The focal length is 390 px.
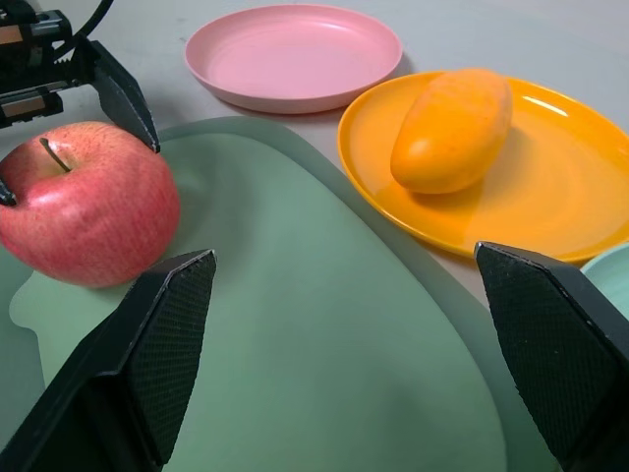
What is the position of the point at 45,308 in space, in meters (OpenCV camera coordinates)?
(-0.132, 0.036, 0.193)

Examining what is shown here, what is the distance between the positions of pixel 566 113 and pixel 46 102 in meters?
0.339

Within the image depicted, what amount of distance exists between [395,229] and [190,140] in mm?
161

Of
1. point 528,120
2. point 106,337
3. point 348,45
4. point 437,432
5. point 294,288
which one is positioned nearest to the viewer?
point 106,337

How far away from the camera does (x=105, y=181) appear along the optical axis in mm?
165

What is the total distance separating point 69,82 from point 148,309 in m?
0.195

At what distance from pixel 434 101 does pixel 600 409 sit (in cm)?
18.9

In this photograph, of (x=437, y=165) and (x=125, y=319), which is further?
(x=437, y=165)

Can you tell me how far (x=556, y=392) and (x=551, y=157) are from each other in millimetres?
241

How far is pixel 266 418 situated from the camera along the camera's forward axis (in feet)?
0.519

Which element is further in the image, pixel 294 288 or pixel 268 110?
pixel 268 110

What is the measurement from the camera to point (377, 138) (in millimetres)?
274

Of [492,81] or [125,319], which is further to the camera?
[492,81]

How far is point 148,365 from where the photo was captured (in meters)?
0.063

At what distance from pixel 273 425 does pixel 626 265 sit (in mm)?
185

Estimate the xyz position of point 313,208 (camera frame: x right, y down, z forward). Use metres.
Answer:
(0.002, -0.016, 0.236)

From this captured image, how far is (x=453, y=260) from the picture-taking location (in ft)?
0.691

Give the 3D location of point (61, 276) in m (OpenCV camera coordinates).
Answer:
(-0.111, 0.018, 0.172)

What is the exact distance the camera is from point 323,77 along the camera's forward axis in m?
0.342

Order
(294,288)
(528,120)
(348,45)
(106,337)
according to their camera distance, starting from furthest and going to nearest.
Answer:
(348,45) > (528,120) > (294,288) > (106,337)

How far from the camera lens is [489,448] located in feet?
0.483

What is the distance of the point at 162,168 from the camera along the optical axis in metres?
0.191

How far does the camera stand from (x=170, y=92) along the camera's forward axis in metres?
0.330
